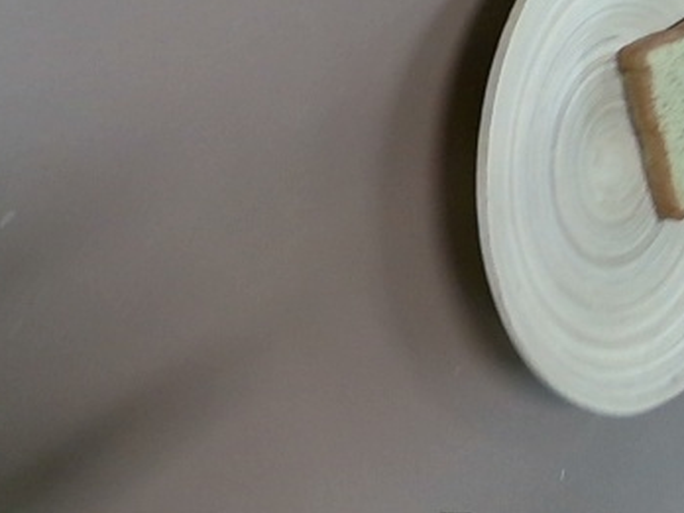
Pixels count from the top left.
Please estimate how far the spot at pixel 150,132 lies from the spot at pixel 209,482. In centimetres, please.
Approximately 15.8cm.
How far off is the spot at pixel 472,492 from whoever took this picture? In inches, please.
Approximately 17.8in.
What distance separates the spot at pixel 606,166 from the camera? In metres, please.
Approximately 0.460m.
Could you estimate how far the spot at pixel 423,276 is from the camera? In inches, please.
Approximately 16.1in.
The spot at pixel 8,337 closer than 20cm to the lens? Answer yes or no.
No.
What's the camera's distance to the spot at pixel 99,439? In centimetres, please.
Approximately 30.5cm.
